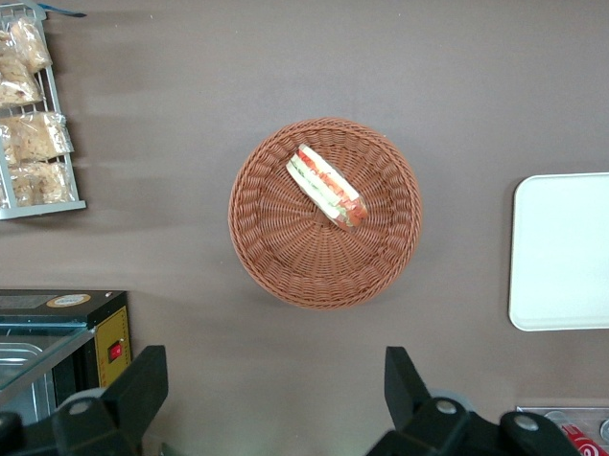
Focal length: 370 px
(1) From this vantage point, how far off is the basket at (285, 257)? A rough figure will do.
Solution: About 24 inches.
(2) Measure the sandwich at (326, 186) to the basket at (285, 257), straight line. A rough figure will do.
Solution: About 6 inches.
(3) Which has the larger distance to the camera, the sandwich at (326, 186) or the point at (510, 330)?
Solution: The point at (510, 330).
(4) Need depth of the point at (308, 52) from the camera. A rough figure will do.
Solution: About 23 inches.
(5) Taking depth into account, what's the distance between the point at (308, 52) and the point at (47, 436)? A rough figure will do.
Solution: About 23 inches.
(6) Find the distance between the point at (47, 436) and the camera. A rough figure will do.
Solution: About 4 inches.
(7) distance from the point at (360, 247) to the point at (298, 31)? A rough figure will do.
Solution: About 14 inches.
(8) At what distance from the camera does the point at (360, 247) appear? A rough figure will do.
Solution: About 24 inches.
